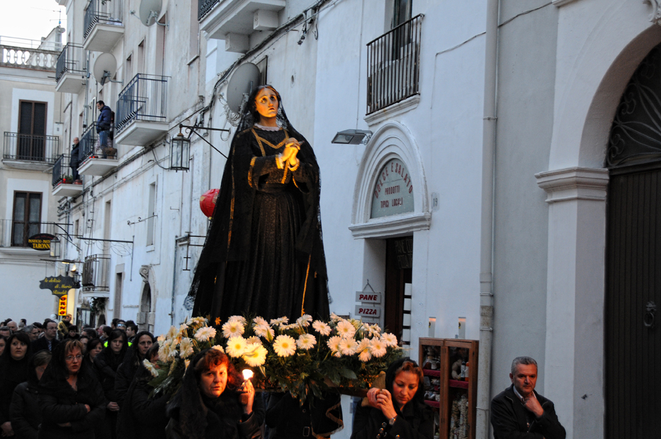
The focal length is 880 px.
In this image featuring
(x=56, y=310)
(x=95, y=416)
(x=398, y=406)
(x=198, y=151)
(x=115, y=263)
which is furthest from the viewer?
(x=56, y=310)

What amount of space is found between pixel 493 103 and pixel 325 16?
4.56 m

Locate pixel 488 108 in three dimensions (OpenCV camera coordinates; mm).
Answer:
(1545, -1090, 8570)

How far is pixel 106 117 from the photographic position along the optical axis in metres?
23.8

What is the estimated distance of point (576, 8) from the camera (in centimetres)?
745

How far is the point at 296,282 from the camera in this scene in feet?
18.4

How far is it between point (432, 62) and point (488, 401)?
12.3 feet

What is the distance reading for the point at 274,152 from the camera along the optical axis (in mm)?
5777

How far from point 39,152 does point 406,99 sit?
24.4 meters

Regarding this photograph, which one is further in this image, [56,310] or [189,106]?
[56,310]

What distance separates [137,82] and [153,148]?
154 cm

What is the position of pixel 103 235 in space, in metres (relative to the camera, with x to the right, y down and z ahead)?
(-6.59, 0.46, 25.44)

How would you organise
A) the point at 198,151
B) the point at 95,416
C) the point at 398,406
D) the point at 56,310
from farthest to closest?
the point at 56,310, the point at 198,151, the point at 95,416, the point at 398,406

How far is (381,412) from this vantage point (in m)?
4.33

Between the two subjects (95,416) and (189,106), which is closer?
(95,416)

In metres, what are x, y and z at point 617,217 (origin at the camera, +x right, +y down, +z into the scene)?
(2.36, -0.02, 7.19)

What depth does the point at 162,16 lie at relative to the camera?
793 inches

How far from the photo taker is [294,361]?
4.77m

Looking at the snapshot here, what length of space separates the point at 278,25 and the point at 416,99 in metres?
5.04

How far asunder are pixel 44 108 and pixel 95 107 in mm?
6410

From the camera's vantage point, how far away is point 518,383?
544 cm

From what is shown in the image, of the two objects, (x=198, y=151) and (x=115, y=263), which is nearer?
(x=198, y=151)

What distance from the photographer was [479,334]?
8.46 metres
